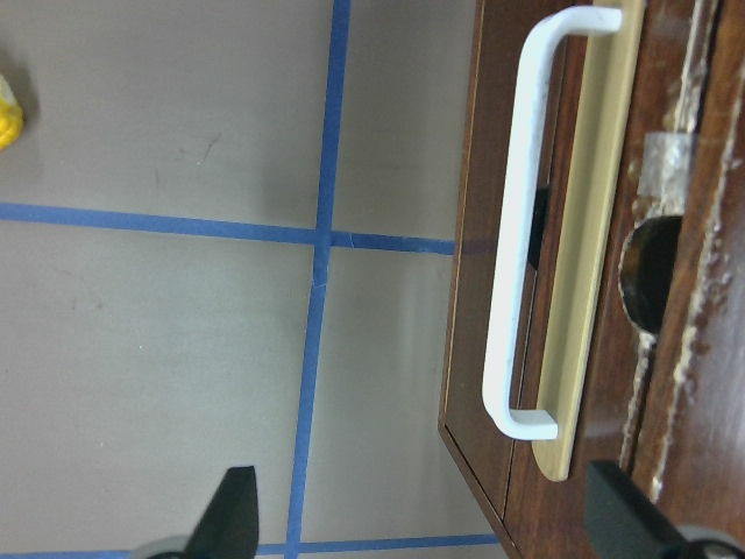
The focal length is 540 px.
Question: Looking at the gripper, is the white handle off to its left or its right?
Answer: Right.

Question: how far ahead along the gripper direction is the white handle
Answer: 1.6 inches.

